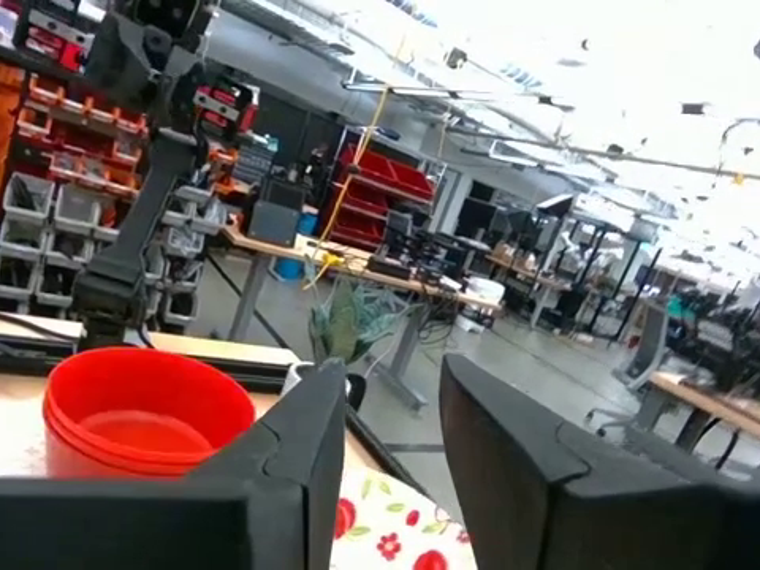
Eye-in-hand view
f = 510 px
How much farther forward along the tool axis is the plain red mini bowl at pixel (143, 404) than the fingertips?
About 203 mm.
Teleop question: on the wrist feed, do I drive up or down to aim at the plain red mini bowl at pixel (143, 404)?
Go down.
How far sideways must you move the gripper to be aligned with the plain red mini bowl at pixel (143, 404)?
Around 145 mm to the left.
